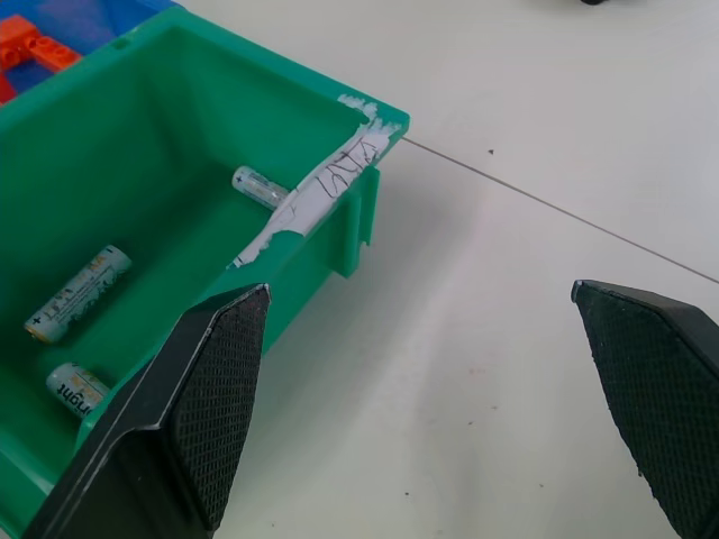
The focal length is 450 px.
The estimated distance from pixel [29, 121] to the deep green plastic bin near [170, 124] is 68mm.
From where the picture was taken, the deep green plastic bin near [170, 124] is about 238mm away.
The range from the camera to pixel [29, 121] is 182mm.
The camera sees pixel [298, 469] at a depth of 177mm.
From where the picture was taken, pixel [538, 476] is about 177mm away.
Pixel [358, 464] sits 180mm from the camera.
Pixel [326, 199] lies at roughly 163mm from the camera.
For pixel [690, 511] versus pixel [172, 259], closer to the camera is pixel [690, 511].
